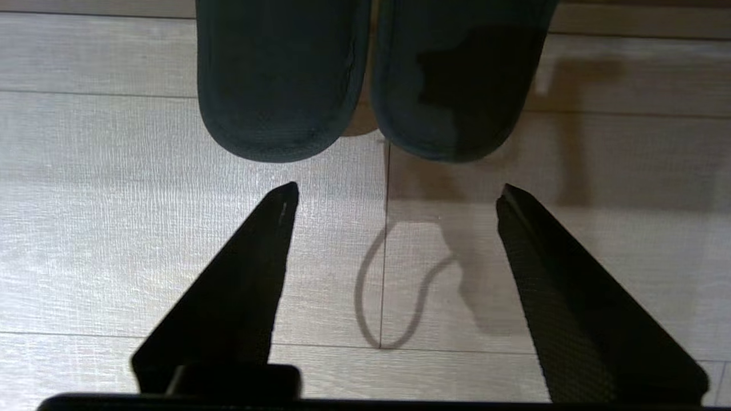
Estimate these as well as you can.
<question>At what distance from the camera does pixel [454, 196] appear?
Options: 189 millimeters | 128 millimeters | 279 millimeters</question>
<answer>279 millimeters</answer>
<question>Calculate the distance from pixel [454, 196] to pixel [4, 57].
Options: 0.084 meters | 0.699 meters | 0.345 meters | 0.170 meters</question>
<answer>0.345 meters</answer>
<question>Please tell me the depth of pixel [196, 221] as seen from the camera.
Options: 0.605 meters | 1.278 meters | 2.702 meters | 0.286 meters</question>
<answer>0.286 meters</answer>
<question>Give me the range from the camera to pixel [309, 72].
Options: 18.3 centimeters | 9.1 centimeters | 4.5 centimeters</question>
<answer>18.3 centimeters</answer>
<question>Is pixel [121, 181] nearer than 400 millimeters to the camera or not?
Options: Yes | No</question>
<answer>Yes</answer>
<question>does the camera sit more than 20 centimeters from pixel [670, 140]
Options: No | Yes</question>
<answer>Yes</answer>
